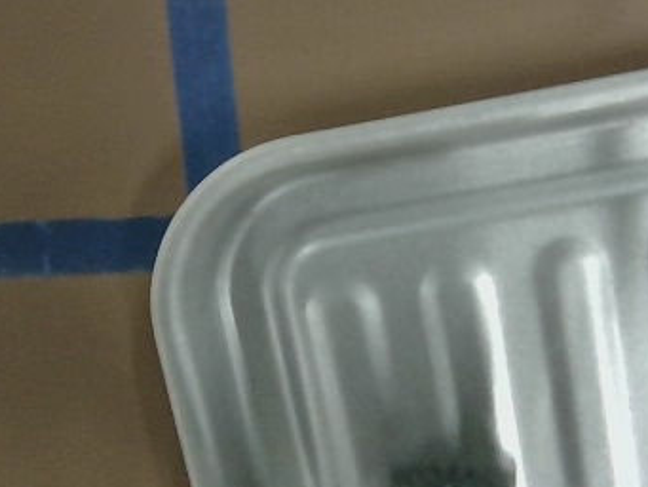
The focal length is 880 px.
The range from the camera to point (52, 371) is 16.5 centimetres.
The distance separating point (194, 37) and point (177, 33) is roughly 0.3 centimetres.
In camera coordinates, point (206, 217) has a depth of 14.6 centimetres.
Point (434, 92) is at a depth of 14.8 centimetres.
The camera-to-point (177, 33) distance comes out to 15.0 centimetres.
